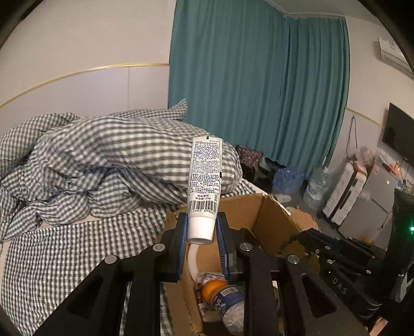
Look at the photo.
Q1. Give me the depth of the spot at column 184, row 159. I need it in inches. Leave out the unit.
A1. 14.3

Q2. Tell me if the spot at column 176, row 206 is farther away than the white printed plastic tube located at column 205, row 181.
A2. yes

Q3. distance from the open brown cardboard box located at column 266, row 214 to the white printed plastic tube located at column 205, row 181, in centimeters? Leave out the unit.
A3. 31.3

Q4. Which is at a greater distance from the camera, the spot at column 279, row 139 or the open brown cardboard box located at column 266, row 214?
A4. spot at column 279, row 139

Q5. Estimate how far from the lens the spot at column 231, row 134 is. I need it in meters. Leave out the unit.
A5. 1.859

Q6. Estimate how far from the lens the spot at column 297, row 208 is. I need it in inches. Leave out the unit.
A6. 55.6

